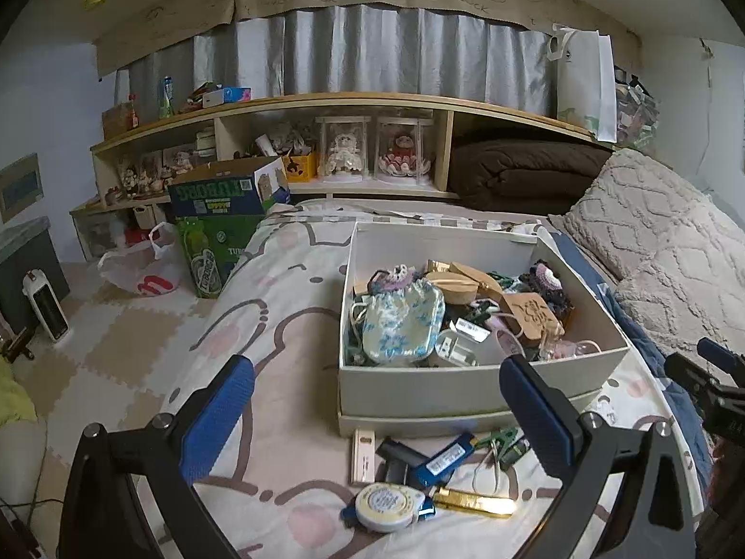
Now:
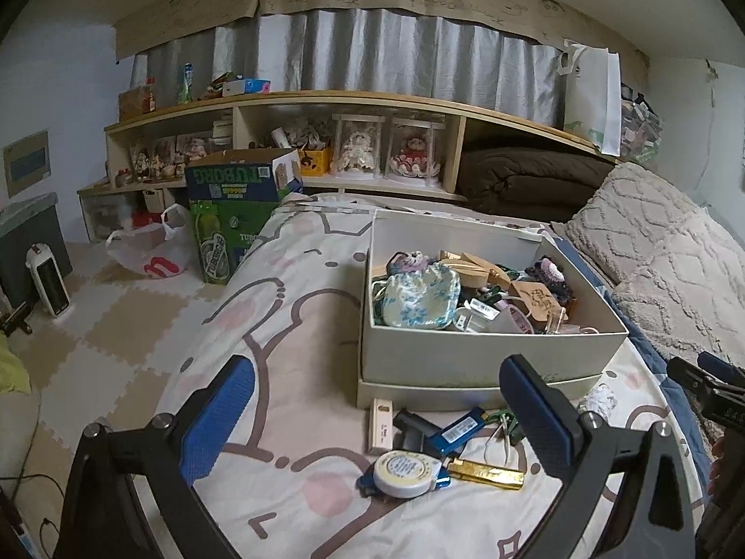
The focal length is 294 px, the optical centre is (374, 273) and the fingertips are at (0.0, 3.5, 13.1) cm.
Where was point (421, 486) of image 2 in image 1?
[401, 521]
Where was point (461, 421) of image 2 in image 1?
[448, 449]
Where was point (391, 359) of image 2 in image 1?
[369, 394]
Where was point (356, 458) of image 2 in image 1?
[339, 490]
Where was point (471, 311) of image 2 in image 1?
[457, 334]
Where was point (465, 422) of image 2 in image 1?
[452, 451]
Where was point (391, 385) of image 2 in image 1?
[371, 418]
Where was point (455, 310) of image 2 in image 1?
[439, 334]
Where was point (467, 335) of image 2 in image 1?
[448, 368]
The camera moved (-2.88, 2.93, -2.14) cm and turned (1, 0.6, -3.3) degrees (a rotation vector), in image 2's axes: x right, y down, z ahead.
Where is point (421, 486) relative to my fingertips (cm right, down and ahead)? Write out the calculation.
Same point in image 1: (401, 521)
Lens distortion: too large to triangulate
Estimated depth ~ 18.7 cm
Right of the camera ~ 3.7 cm
Down from the camera ~ 16.9 cm
From the fingertips = (right, down, depth) - fingertips = (3.7, 16.9, 18.7) - (0.0, 3.5, 13.1) = (3.7, 13.4, 5.6) cm
Is that point where the fingertips would close? no
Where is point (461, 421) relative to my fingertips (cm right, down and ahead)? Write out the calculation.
Same point in image 1: (448, 449)
Lens distortion: too large to triangulate
Estimated depth ~ 26.1 cm
Right of the camera ~ 8.8 cm
Down from the camera ~ 14.9 cm
From the fingertips = (right, down, depth) - fingertips = (8.8, 14.9, 26.1) - (0.0, 3.5, 13.1) = (8.8, 11.4, 13.0) cm
Is that point where the fingertips would close? no
